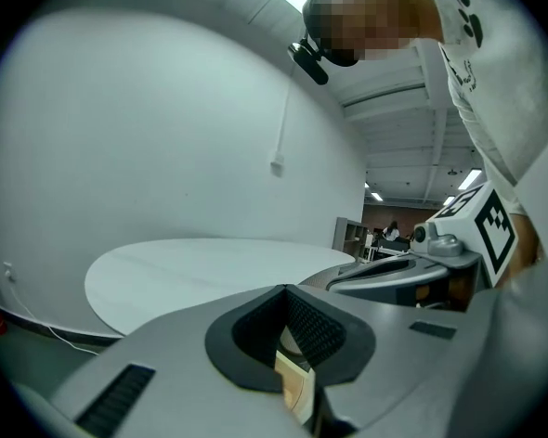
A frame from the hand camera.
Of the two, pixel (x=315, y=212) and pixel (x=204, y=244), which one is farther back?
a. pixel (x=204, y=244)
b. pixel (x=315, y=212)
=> b
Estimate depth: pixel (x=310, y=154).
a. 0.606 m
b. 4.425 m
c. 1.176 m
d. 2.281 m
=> c
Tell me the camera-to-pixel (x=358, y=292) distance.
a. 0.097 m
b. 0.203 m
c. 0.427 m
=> a
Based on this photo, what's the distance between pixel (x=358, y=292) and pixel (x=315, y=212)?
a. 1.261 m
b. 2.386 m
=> a
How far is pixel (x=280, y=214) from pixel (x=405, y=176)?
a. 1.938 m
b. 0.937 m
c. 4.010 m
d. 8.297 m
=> c
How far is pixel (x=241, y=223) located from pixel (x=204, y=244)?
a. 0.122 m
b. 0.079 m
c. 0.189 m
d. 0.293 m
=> d
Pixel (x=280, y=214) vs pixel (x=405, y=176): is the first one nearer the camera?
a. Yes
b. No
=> a
